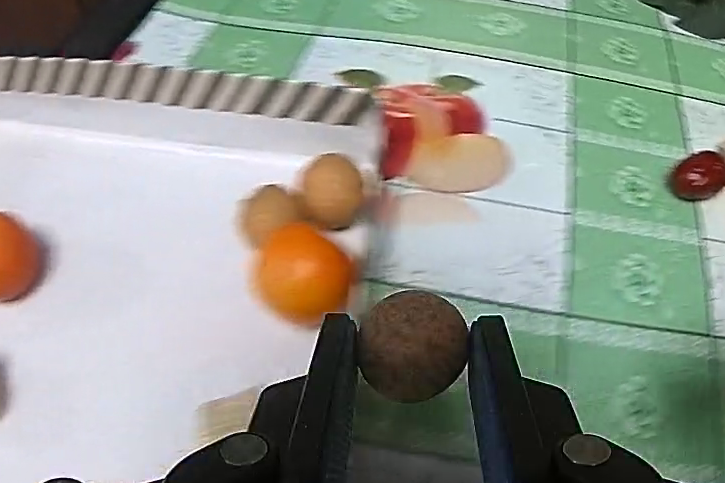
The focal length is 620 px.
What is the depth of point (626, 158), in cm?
26.7
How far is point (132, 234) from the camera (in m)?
0.218
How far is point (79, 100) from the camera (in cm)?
23.7
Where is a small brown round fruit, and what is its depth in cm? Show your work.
Pixel: (414, 332)
Edges: (409, 402), (415, 290)
Size in the image = sqrt((415 - 409)**2 + (402 - 290)**2) = 112 px
Physical size ~ 2.3 cm
Distance from the camera = focal length * physical size / size in the image = 620 * 2.3 / 112 = 12.7 cm
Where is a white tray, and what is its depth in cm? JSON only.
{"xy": [153, 323], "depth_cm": 19.5}
